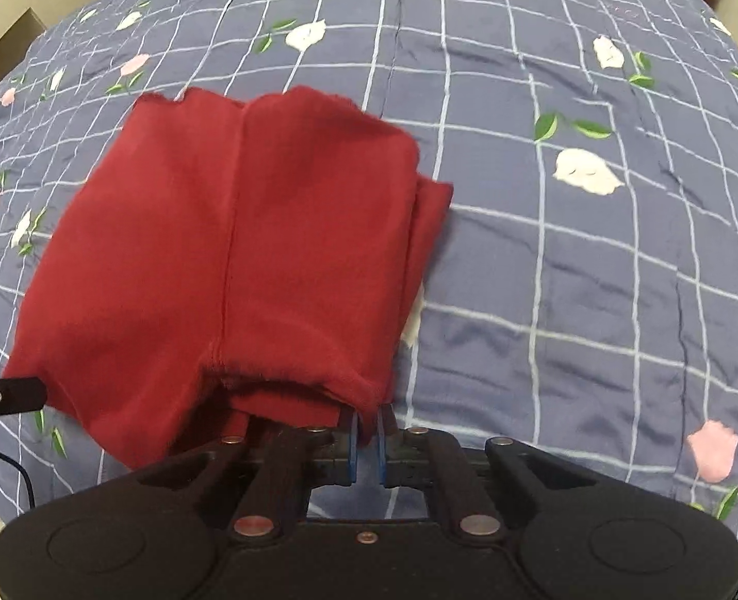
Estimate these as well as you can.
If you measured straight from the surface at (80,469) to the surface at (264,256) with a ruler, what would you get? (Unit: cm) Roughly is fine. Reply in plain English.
A straight line from the surface at (80,469) to the surface at (264,256) would be 22 cm long.

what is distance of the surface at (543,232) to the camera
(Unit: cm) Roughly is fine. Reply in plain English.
Looking through the camera, the surface at (543,232) is about 21 cm away.

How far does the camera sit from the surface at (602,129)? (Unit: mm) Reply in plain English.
The depth of the surface at (602,129) is 234 mm.

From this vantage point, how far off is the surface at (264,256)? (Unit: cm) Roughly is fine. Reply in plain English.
The surface at (264,256) lies at roughly 17 cm from the camera.

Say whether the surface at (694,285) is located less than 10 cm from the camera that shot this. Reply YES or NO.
NO.

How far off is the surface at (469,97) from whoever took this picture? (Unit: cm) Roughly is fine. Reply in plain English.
Seen from the camera, the surface at (469,97) lies at a depth of 26 cm.

